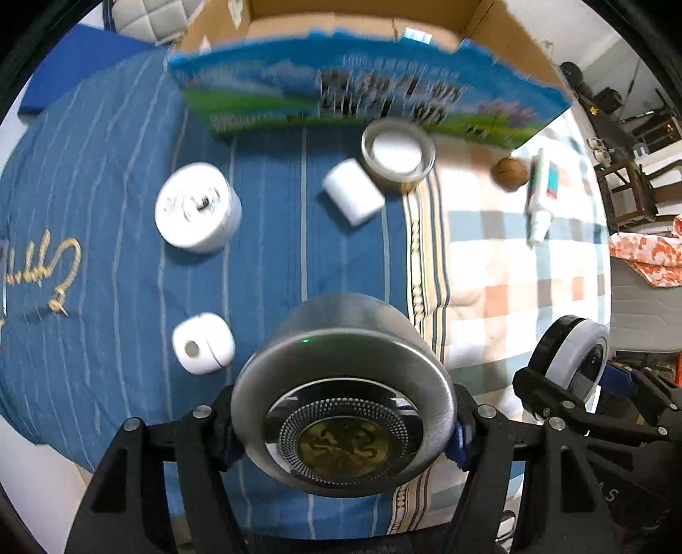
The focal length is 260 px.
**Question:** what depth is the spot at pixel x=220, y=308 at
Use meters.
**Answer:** 0.199

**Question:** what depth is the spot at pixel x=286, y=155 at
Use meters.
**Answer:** 0.207

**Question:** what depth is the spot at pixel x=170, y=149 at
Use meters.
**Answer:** 0.198

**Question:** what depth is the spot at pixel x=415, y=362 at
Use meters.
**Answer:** 0.069

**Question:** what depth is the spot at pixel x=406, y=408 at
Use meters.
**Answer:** 0.069

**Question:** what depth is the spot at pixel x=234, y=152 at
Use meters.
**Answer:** 0.203

